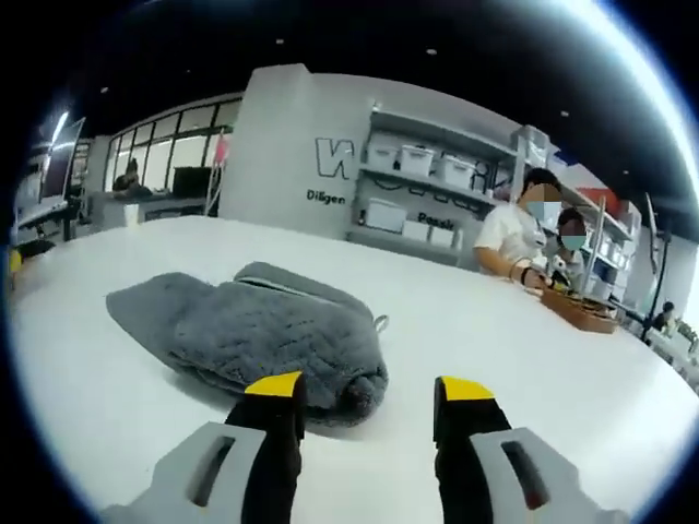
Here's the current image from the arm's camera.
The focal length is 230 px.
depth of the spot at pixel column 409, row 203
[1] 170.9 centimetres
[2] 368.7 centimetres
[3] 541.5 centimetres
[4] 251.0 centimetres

4

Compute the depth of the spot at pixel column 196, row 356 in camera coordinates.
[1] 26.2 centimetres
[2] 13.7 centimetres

2

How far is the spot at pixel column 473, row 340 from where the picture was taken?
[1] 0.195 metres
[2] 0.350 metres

2

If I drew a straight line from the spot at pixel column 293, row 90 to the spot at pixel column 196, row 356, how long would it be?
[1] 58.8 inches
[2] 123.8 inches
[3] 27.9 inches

2

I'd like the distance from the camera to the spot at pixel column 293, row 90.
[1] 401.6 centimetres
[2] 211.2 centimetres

2

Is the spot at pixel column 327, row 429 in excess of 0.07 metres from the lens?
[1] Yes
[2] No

1

